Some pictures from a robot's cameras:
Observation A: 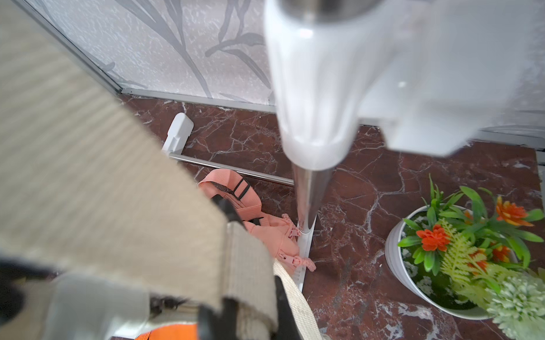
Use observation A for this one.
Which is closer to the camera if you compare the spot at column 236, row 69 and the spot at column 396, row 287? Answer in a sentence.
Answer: It looks like the spot at column 396, row 287 is nearer.
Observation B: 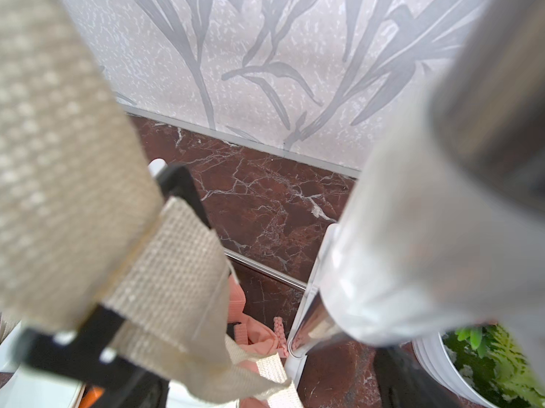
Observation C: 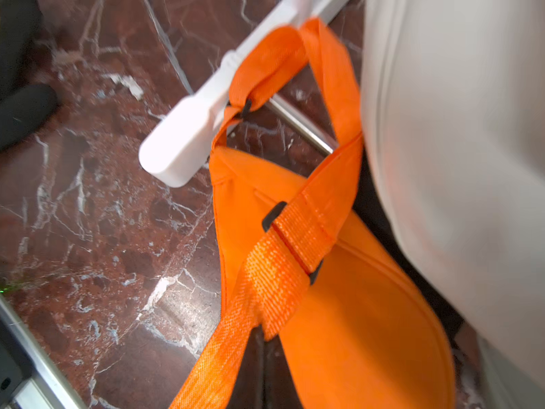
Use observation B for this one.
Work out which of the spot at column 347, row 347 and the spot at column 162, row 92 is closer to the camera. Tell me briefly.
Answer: The spot at column 347, row 347.
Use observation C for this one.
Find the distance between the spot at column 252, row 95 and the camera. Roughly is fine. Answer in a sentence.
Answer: I'd estimate 189 mm.
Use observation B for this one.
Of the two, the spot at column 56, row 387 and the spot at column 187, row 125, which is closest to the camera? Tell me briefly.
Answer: Going with the spot at column 56, row 387.
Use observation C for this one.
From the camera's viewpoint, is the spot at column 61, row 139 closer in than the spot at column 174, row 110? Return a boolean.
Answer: False
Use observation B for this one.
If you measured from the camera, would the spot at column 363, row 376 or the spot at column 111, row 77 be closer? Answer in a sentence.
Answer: The spot at column 363, row 376 is closer to the camera.
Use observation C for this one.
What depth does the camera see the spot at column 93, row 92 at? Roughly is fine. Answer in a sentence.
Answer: The depth is 249 mm.
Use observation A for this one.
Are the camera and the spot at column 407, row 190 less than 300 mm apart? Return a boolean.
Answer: False
